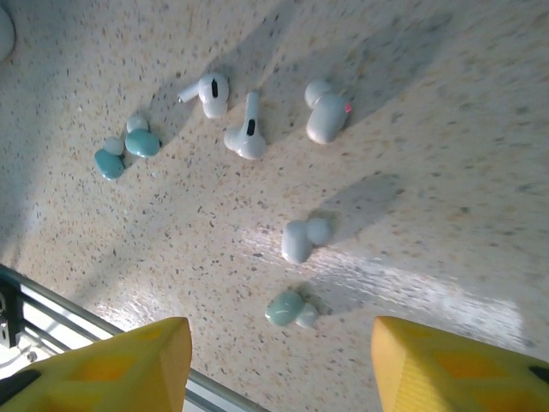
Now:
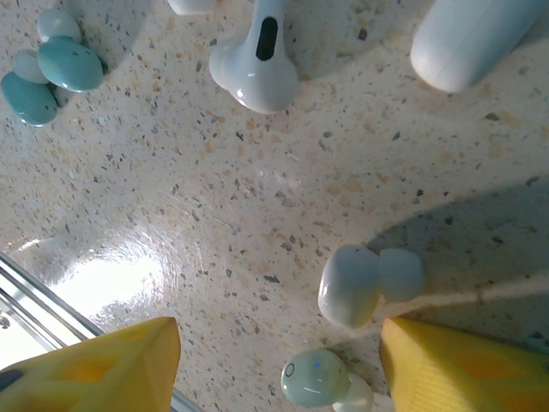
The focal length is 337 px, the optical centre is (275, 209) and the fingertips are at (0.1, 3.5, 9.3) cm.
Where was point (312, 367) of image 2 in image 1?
[283, 306]
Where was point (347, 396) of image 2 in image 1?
[302, 311]
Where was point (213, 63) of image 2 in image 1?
[226, 138]
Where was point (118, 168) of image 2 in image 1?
[162, 202]
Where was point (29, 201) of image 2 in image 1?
[84, 237]
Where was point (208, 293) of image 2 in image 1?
[218, 275]
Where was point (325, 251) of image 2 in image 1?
[285, 230]
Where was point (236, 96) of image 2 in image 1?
[237, 153]
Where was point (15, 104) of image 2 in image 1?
[101, 167]
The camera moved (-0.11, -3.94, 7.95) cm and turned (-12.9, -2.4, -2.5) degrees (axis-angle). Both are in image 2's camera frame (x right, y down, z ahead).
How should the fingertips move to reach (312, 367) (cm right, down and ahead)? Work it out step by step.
Match in image 1: (283, 306)
Lens distortion: small
Corrected for the turn = (283, 306) rotated by (12.9, 2.4, 2.5) degrees = (294, 228)
Disparity in y = 228 - 367 = -139 px
Pixels from centre = 228 - 209 = 19 px
Depth = (focal length * move down - pixels from centre * move ahead) / disparity = (337 * (-3.94) - 19 * 7.95) / (-139) = (-1327.78 - 151.05) / (-139) = -1478.83 / (-139) = 10.6 cm
Right of the camera = (x - centre x) * depth / focal length = (312 - 275) * 10.6 / 337 = 1.2 cm
Down from the camera = (y - centre y) * depth / focal length = (367 - 209) * 10.6 / 337 = 5.0 cm
From the fingertips = (right, down, depth) - fingertips = (1.2, 5.0, 10.6) - (0.1, 3.5, 9.3) = (1.1, 1.5, 1.3) cm
Is that point where the fingertips would close? no
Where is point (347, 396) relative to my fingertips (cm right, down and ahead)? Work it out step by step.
Match in image 1: (302, 311)
Lens distortion: small
Corrected for the turn = (302, 311) rotated by (12.9, 2.4, 2.5) degrees = (312, 234)
Disparity in y = 234 - 396 = -162 px
Pixels from centre = 234 - 209 = 25 px
Depth = (focal length * move down - pixels from centre * move ahead) / disparity = (337 * (-3.94) - 25 * 7.95) / (-162) = (-1327.78 - 198.75) / (-162) = -1526.53 / (-162) = 9.4 cm
Right of the camera = (x - centre x) * depth / focal length = (347 - 275) * 9.4 / 337 = 2.0 cm
Down from the camera = (y - centre y) * depth / focal length = (396 - 209) * 9.4 / 337 = 5.2 cm
From the fingertips = (right, down, depth) - fingertips = (2.0, 5.2, 9.4) - (0.1, 3.5, 9.3) = (1.9, 1.7, 0.1) cm
Is that point where the fingertips would close? maybe
